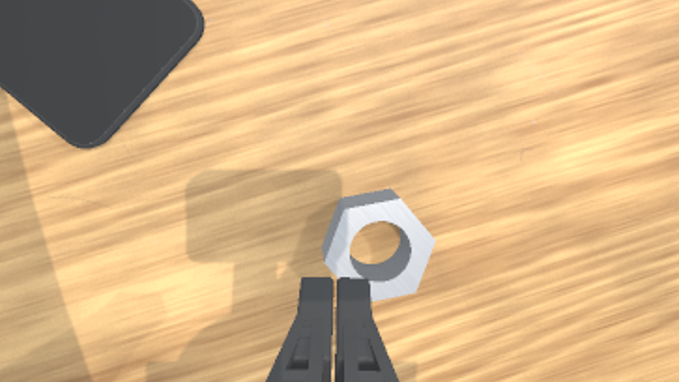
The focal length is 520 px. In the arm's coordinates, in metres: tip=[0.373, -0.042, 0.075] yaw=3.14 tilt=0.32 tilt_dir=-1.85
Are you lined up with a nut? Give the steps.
Nut: pixel (390, 270)
Going straight down, the gripper lands at: (316, 204)
Gap right in the picture ≈ 0.030 m
Gap up in the picture ≈ -0.025 m
Picture right, in the arm's axes = (cos(yaw), sin(yaw)) = (cos(3.14), sin(3.14)) = (-1.000, 0.002)
Picture up, in the arm's axes = (-sin(yaw), cos(yaw)) = (-0.002, -1.000)
Move = gap right · picture right + gap up · picture up = 0.030 · (-1.000, 0.002) + (-0.025) · (-0.002, -1.000) = (-0.030, 0.025) m
New position = tip + move = (0.373, -0.042) + (-0.030, 0.025) = (0.343, -0.017) m
Length of the move = √((-0.030)² + 0.025²) = 0.039 m
Lined up (within 0.02 m)? 0.039 ≥ 0.02, so no
